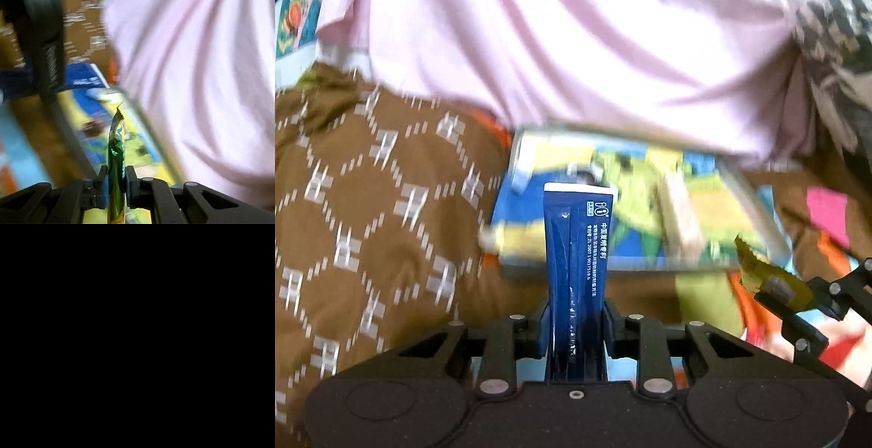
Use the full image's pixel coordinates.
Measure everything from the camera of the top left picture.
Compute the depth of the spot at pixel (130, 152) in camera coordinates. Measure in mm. Approximately 415 mm.
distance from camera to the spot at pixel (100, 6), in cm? Estimated at 43.9 cm.
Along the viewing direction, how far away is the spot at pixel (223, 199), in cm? Its depth is about 7.5 cm.
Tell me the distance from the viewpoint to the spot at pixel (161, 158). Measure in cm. Estimated at 47.7 cm.
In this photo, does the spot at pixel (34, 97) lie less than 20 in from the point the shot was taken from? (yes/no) yes
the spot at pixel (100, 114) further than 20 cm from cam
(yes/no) yes
